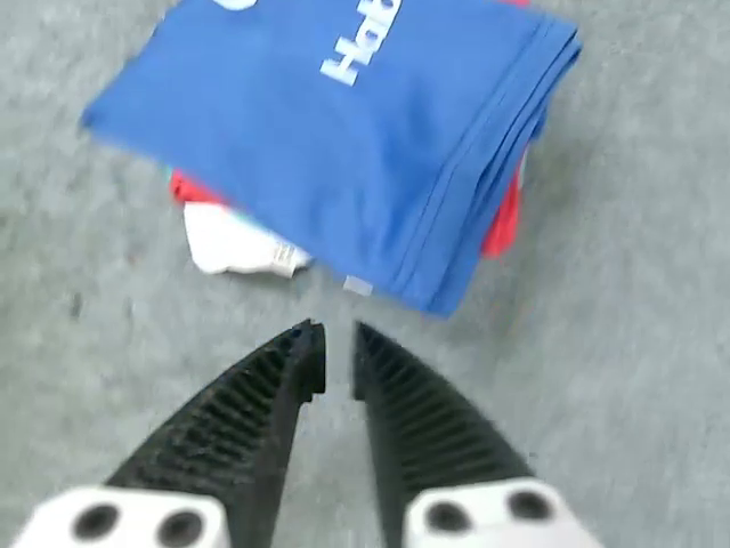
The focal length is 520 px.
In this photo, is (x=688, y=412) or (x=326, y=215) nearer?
(x=326, y=215)

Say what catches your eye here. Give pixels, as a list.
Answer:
- blue shirt (342, 127)

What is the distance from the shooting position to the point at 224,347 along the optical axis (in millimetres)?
297

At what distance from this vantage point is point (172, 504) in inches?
2.95

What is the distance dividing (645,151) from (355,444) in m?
0.242

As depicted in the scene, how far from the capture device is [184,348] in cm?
29.6

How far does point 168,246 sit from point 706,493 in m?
0.349

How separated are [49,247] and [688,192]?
14.62 inches

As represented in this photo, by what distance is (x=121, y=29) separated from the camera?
29.3 centimetres

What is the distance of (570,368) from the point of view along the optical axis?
30.6 centimetres

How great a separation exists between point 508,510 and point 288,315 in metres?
0.231

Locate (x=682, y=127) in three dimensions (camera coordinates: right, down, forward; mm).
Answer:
(193, -84, 309)

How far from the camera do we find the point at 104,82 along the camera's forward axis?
0.293 meters

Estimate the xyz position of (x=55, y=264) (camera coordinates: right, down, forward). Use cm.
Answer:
(-17.0, -0.2, 29.3)

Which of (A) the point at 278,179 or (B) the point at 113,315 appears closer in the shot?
(A) the point at 278,179

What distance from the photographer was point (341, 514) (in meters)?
0.299

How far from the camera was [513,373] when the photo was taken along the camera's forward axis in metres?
0.305

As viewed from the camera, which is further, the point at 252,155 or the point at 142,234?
the point at 142,234
